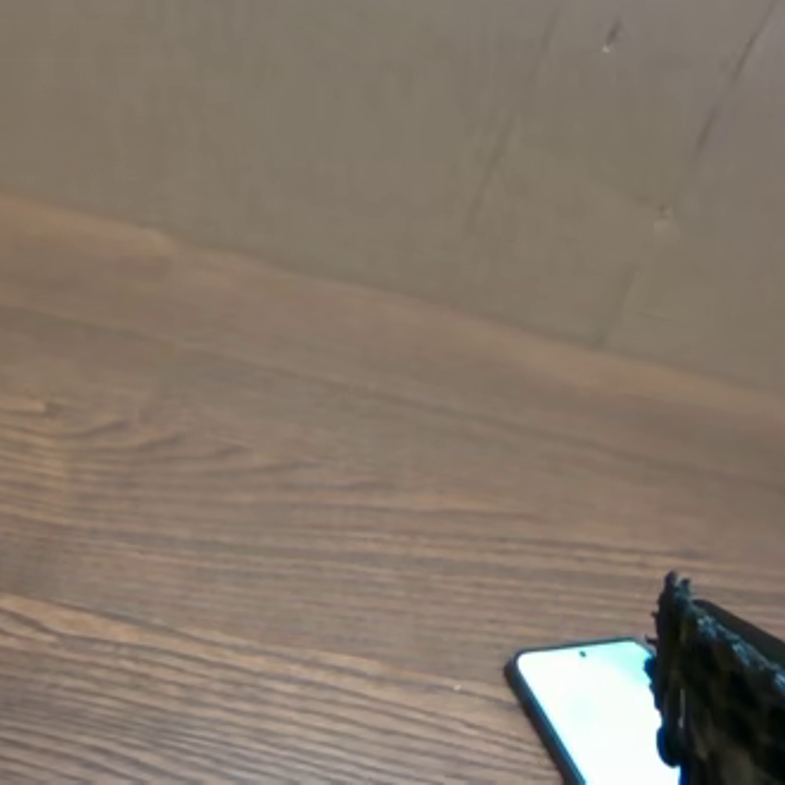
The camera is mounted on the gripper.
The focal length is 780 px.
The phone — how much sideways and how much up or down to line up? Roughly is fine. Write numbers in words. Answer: twelve centimetres right, nineteen centimetres down
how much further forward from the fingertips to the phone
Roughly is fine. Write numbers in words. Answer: sixteen centimetres
